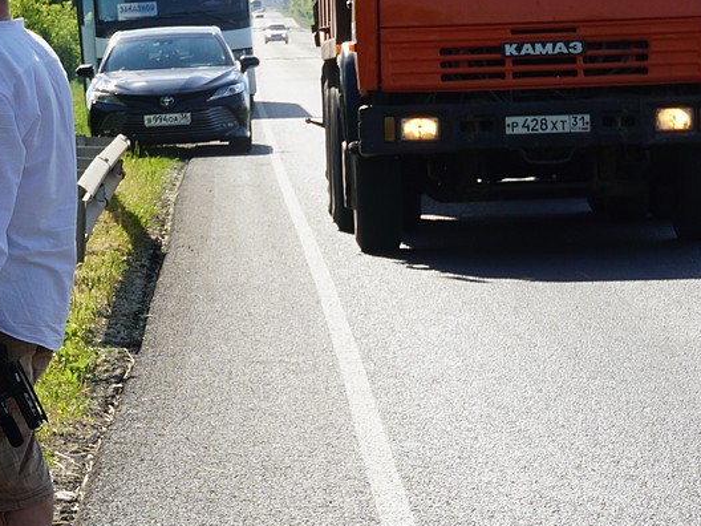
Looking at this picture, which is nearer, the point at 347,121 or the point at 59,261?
the point at 59,261

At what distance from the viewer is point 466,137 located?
1390 centimetres

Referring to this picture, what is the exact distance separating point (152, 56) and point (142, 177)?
221 inches

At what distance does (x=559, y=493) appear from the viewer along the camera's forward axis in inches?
278

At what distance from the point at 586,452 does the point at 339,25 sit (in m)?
8.41

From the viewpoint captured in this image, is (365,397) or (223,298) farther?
(223,298)

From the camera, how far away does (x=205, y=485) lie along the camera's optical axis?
736cm

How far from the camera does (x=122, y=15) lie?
113 feet

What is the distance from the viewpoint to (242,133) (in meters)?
26.9

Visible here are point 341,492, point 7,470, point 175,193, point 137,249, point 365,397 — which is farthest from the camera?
point 175,193

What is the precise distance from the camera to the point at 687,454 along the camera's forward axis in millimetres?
7619

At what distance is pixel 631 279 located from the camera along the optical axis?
12834 mm

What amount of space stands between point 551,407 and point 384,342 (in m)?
2.07

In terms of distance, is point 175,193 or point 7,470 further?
point 175,193

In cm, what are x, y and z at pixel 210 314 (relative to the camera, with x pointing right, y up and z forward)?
(-84, -31, 1189)

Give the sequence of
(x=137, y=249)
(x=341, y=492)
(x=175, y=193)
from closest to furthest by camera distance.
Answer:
(x=341, y=492) < (x=137, y=249) < (x=175, y=193)

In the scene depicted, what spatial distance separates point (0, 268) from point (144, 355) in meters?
5.18

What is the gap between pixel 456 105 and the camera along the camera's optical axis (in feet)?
45.6

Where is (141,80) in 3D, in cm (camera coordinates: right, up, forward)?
(-283, 247, 2683)

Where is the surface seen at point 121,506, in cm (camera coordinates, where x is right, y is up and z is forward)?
(-82, -87, 706)

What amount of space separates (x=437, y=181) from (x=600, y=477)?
7.91 m

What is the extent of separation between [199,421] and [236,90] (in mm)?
18315

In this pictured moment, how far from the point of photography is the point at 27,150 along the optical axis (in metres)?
5.36
